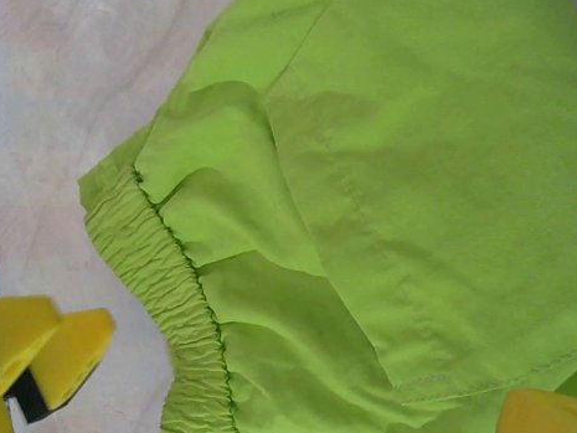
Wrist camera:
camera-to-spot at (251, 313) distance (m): 0.218
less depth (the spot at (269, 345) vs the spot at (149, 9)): spot at (269, 345)
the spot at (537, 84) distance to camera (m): 0.147
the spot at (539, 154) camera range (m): 0.145
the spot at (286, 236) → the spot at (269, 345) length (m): 0.050
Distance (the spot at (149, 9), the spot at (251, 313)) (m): 0.247
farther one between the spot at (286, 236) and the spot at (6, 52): spot at (6, 52)
